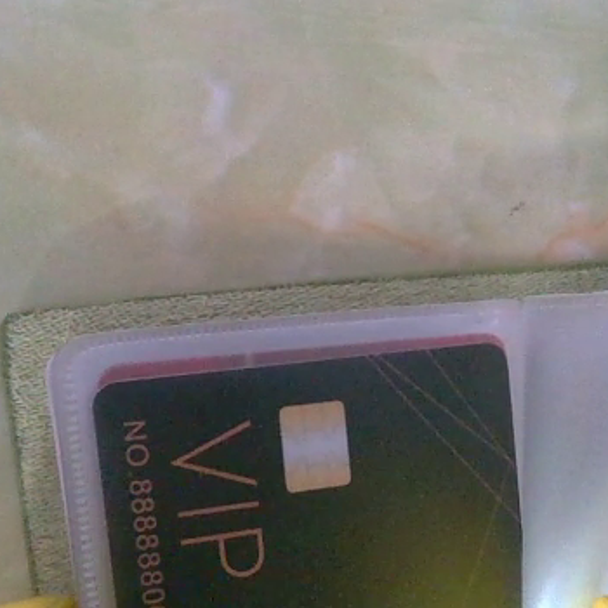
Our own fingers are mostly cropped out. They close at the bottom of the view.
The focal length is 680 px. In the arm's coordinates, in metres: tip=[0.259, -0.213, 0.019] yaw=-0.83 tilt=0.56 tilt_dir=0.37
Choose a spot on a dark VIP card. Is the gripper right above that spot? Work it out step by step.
Dark VIP card: at (325, 549)
Where the gripper would land: (332, 588)
Error right in the picture ~ -0.002 m
Error up in the picture ~ 0.007 m
Picture right, in the arm's axes = (cos(yaw), sin(yaw)) = (cos(-0.83), sin(-0.83)) = (0.675, -0.738)
Picture up, in the arm's axes = (-sin(yaw), cos(yaw)) = (0.738, 0.675)
Move = error right * picture right + error up * picture up = -0.002 * (0.675, -0.738) + 0.007 * (0.738, 0.675) = (0.004, 0.006) m
Target = tip + move = (0.259, -0.213) + (0.004, 0.006) = (0.263, -0.207) m
Length of the move = sqrt(0.004**2 + 0.006**2) = 0.007 m
Lined up (within 0.02 m)? 0.007 < 0.02, so yes
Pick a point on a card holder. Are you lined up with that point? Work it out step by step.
Card holder: at (273, 299)
Where the gripper would land: (332, 588)
Error right in the picture ~ -0.008 m
Error up in the picture ~ 0.041 m
Picture right, in the arm's axes = (cos(yaw), sin(yaw)) = (cos(-0.83), sin(-0.83)) = (0.675, -0.738)
Picture up, in the arm's axes = (-sin(yaw), cos(yaw)) = (0.738, 0.675)
Move = error right * picture right + error up * picture up = -0.008 * (0.675, -0.738) + 0.041 * (0.738, 0.675) = (0.025, 0.034) m
Target = tip + move = (0.259, -0.213) + (0.025, 0.034) = (0.284, -0.179) m
Length of the move = sqrt(0.025**2 + 0.034**2) = 0.042 m
Lined up (within 0.02 m)? 0.042 >= 0.02, so no
